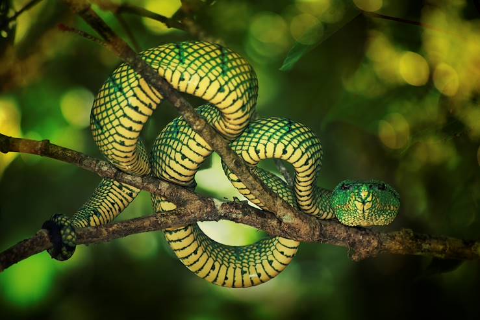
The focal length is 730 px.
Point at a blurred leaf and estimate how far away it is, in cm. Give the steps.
Pixel: (327, 34)
Opposite edges: (280, 67), (357, 8)
Size in pixels = sqrt((357 - 280)**2 + (67 - 8)**2) = 97 px
Physical size ~ 5.5 cm
Depth = focal length * physical size / size in pixels = 730 * 5.5 / 97 = 41.4 cm
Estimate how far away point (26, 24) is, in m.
0.459
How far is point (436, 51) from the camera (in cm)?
47.6
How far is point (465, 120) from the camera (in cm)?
43.7
